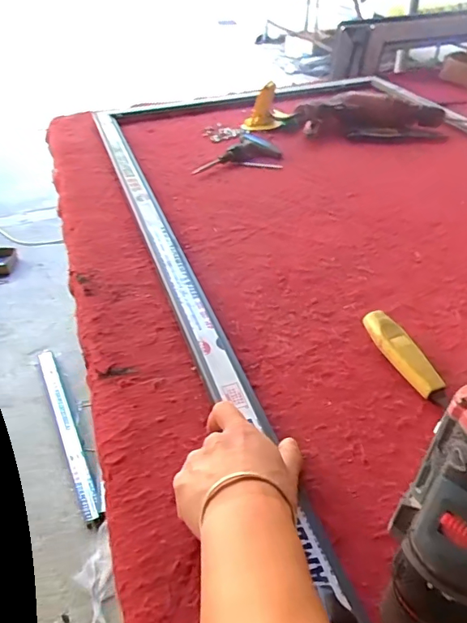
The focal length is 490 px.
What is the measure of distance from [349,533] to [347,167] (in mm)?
667

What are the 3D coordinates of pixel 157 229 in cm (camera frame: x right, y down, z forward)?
(-10.8, -11.7, 70.1)

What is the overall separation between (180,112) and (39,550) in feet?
3.585

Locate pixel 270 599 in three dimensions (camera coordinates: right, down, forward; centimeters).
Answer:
(1.7, 12.9, 22.1)

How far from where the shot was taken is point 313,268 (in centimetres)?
63.9

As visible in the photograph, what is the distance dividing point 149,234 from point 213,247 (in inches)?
3.65

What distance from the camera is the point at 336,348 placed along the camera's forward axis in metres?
0.526

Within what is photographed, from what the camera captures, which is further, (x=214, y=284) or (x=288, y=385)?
(x=214, y=284)

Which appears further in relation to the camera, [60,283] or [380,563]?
[60,283]

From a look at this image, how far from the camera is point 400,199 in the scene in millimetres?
779

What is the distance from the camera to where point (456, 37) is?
1452 mm

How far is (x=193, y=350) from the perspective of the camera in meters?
0.522

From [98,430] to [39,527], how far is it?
37.86 inches

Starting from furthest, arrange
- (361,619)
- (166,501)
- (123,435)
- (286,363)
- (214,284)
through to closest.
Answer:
(214,284) → (286,363) → (123,435) → (166,501) → (361,619)

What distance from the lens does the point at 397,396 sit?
47.2 centimetres

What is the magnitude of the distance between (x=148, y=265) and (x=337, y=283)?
9.74 inches

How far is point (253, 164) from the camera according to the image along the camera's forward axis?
904 mm

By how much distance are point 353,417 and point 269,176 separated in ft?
1.723

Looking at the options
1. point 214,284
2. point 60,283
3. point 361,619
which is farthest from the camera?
point 60,283

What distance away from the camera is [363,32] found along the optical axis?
1266 millimetres

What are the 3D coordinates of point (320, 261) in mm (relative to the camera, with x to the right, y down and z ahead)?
(116, -66, 654)

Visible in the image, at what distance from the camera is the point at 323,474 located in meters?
0.411

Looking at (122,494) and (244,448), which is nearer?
(244,448)
